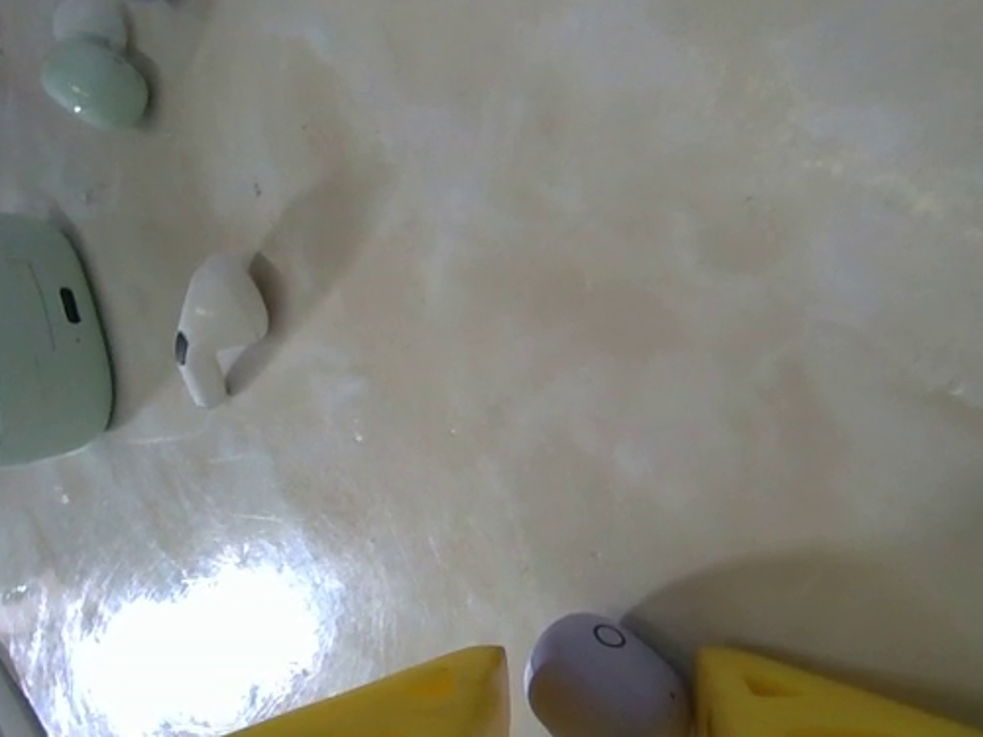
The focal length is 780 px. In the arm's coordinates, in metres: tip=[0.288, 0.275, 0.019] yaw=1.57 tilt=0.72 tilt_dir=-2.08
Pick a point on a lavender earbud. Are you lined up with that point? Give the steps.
Lavender earbud: at (606, 698)
Where the gripper would land, going straight down: (601, 685)
Gap right in the picture ≈ 0.003 m
Gap up in the picture ≈ 0.000 m
Picture right, in the arm's axes = (cos(yaw), sin(yaw)) = (cos(1.57), sin(1.57)) = (0.001, 1.000)
Picture up, in the arm's axes = (-sin(yaw), cos(yaw)) = (-1.000, 0.001)
Move = gap right · picture right + gap up · picture up = 0.003 · (0.001, 1.000) + 0.000 · (-1.000, 0.001) = (0.000, 0.003) m
Target = tip + move = (0.288, 0.275) + (0.000, 0.003) = (0.288, 0.278) m
Distance to move = √(0.000² + 0.003²) = 0.003 m
Lined up (within 0.02 m)? 0.003 < 0.02, so yes
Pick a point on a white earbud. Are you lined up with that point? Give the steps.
White earbud: at (217, 325)
Where the gripper would land, going straight down: (601, 685)
Gap right in the picture ≈ -0.077 m
Gap up in the picture ≈ 0.042 m
Picture right, in the arm's axes = (cos(yaw), sin(yaw)) = (cos(1.57), sin(1.57)) = (0.001, 1.000)
Picture up, in the arm's axes = (-sin(yaw), cos(yaw)) = (-1.000, 0.001)
Move = gap right · picture right + gap up · picture up = -0.077 · (0.001, 1.000) + 0.042 · (-1.000, 0.001) = (-0.042, -0.077) m
Target = tip + move = (0.288, 0.275) + (-0.042, -0.077) = (0.246, 0.198) m
Distance to move = √((-0.042)² + (-0.077)²) = 0.088 m
Lined up (within 0.02 m)? 0.088 ≥ 0.02, so no
